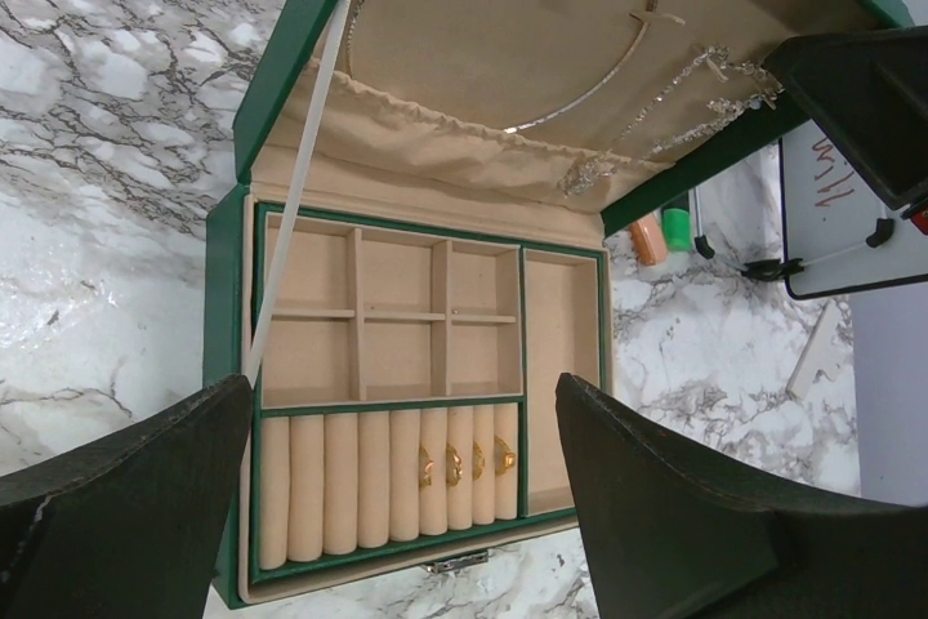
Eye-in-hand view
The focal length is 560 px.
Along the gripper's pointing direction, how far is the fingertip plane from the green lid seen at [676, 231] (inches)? About 10.9 in
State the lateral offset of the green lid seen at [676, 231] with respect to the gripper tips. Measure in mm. 220 mm to the right
